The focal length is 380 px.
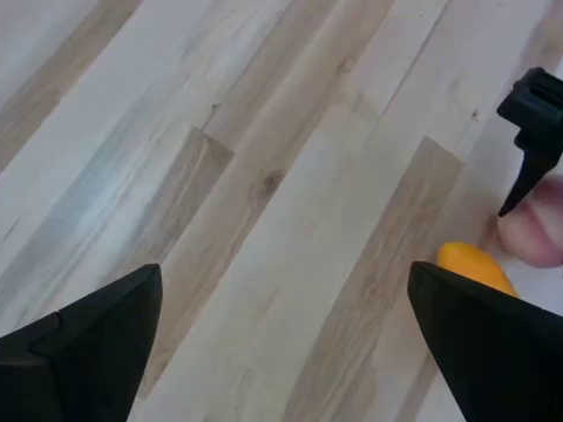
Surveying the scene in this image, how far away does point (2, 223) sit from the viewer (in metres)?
0.255

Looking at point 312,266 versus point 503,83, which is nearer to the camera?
point 312,266

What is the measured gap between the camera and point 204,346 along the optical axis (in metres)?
0.280

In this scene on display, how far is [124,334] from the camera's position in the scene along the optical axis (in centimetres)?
8.0

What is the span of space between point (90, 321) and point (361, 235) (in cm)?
28.1

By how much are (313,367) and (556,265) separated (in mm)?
201

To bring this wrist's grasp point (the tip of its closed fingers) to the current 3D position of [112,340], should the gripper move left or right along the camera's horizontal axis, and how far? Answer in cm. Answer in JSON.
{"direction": "left", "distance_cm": 3.6}

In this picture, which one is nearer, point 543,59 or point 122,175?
point 122,175

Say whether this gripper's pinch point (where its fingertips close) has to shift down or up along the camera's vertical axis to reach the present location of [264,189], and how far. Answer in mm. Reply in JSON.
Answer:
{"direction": "up", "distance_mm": 38}

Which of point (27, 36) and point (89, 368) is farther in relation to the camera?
point (27, 36)

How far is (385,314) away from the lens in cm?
32.4

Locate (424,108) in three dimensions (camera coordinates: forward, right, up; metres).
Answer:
(0.365, 0.132, 0.096)

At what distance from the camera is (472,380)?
0.275ft

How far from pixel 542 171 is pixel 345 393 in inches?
8.74

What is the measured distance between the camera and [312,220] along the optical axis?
319 mm

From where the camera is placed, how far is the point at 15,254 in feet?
0.834

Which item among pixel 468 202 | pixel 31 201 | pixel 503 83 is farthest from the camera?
pixel 503 83

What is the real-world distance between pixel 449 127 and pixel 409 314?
7.02 inches

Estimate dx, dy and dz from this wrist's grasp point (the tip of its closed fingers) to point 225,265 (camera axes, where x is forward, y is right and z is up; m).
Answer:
(0.184, -0.045, -0.022)

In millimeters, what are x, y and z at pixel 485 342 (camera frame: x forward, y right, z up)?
(79, 41, -27)

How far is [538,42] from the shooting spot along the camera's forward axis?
1.365 feet

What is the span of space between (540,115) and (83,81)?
1.061 ft

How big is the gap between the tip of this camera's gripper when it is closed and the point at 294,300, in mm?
202

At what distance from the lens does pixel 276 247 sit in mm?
307

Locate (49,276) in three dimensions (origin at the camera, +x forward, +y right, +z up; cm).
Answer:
(25.8, -16.6, -4.7)

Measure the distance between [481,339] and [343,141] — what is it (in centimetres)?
27.2

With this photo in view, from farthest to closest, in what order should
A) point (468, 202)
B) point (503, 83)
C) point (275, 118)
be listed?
point (503, 83)
point (468, 202)
point (275, 118)
